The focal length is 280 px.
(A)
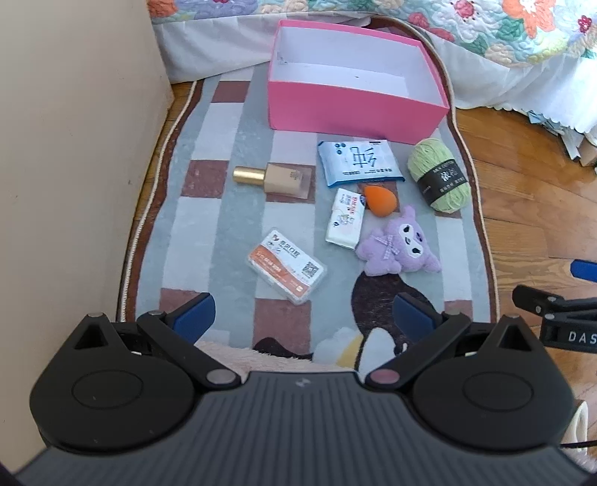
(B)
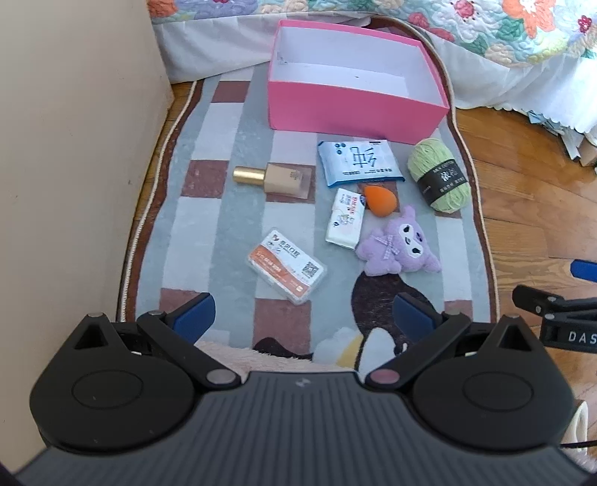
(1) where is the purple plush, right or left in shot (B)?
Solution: right
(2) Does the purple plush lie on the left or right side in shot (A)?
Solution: right
